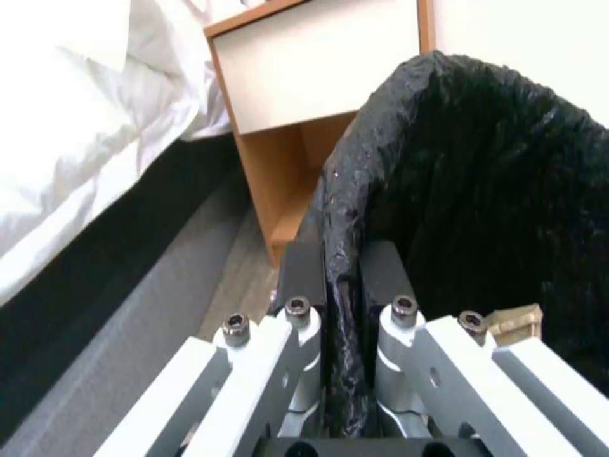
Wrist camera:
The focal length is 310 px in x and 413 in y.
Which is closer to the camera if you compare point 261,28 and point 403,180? Point 403,180.
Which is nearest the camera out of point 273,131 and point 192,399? Point 192,399.
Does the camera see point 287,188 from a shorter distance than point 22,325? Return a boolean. False
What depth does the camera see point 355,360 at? Approx. 4.1 in.
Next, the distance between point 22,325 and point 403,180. Approx. 18.5 in.
